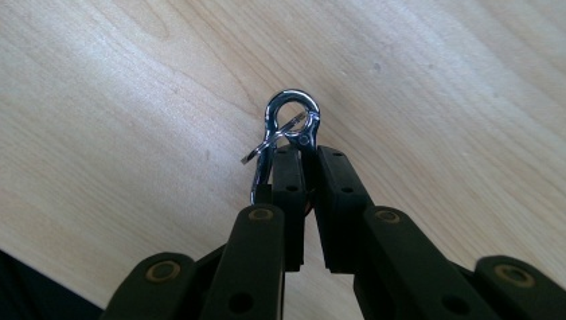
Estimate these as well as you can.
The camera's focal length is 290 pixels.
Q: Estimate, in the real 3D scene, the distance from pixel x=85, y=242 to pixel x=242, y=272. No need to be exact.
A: 0.13 metres
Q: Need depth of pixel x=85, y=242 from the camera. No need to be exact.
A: 0.14 metres
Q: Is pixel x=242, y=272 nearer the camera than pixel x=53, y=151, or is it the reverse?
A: Pixel x=242, y=272
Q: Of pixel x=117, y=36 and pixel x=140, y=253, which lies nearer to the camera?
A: Pixel x=117, y=36
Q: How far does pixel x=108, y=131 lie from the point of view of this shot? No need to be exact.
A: 0.13 metres
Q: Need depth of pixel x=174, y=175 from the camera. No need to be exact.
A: 0.13 metres
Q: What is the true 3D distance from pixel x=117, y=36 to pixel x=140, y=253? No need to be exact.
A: 0.10 metres
